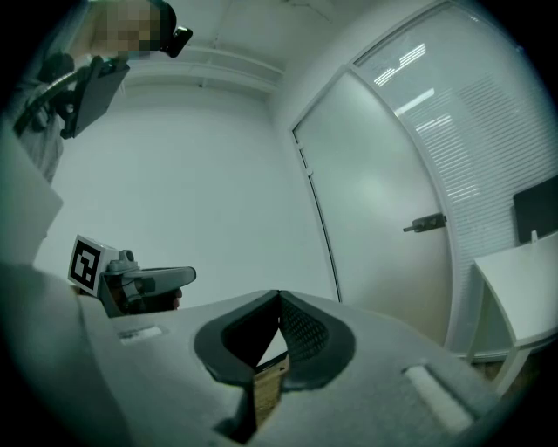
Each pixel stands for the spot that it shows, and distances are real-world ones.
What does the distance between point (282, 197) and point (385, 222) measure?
0.929 meters

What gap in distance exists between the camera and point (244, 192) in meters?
1.153

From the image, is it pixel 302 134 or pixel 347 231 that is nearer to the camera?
pixel 347 231

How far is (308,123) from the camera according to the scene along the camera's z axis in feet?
3.713

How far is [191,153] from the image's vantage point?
101.6 centimetres

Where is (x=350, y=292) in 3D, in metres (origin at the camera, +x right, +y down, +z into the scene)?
(0.577, 0.581, 0.962)

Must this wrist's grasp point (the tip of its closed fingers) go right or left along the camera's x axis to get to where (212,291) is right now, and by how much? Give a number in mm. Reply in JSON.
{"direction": "left", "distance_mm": 500}

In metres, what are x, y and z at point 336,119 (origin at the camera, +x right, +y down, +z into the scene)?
(0.456, -0.854, 0.868)

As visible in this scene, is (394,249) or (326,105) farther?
(326,105)

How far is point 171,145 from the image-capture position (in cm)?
94.2

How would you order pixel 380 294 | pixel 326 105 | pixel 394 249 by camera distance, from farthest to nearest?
1. pixel 326 105
2. pixel 380 294
3. pixel 394 249

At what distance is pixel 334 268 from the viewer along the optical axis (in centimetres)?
109.3

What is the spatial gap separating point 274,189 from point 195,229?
2.651 feet

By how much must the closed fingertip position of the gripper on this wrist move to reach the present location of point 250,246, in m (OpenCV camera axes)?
(-0.245, 0.140, 0.943)

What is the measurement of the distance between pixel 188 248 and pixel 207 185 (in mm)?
540

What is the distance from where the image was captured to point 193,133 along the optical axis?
1.065m

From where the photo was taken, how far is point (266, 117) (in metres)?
1.582

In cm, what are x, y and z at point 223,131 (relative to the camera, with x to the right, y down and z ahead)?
(-64.8, -102.7, 122.9)

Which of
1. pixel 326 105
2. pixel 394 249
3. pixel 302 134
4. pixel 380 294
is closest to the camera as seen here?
pixel 394 249

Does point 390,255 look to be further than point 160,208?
No

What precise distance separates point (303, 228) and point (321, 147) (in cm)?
78.6

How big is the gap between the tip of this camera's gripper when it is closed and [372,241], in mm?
935

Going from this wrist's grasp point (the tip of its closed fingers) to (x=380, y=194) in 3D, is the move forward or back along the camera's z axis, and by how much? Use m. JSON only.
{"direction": "forward", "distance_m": 0.612}

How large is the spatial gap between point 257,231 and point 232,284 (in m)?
0.468

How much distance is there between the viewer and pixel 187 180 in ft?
3.132

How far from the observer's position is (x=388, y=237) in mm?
698

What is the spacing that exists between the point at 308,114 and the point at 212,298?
1.855 metres
